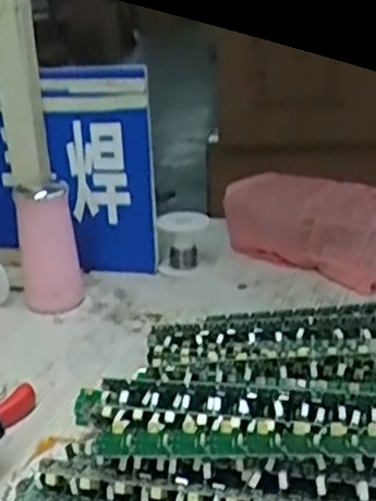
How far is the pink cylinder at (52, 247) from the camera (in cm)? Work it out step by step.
Edges: (43, 184), (59, 313)
Real span ≈ 14.5 cm
Span in the image = √((59 - 43)² + (313 - 184)²) = 130 px
Focal length ≈ 710 px
Depth = focal length · real span / span in the image = 710 · 14.5 / 130 = 79.2 cm
